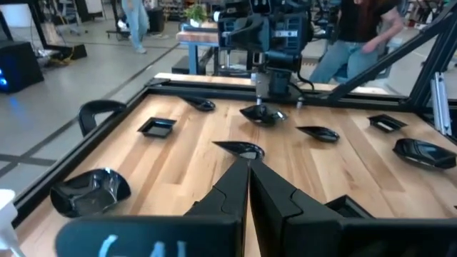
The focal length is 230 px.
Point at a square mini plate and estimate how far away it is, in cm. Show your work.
Location: (158, 127)
Endpoints: (142, 126), (172, 129)
Span in pixels = √((172 − 142)² + (129 − 126)²) = 30 px
Real span ≈ 6.6 cm
Distance from the camera = focal length × real span / span in pixels = 230 × 6.6 / 30 = 50.6 cm
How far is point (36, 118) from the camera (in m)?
2.401
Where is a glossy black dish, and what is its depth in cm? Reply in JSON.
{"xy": [83, 195], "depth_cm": 31.5}
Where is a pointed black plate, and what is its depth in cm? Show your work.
Location: (246, 150)
Endpoints: (213, 142), (264, 154)
Span in pixels = √((264 − 213)² + (154 − 142)²) = 52 px
Real span ≈ 9.9 cm
Distance from the camera = focal length × real span / span in pixels = 230 × 9.9 / 52 = 43.8 cm
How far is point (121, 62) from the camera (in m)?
4.214
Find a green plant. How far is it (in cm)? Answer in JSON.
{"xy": [194, 13], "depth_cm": 188.7}
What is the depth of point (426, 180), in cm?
39.3
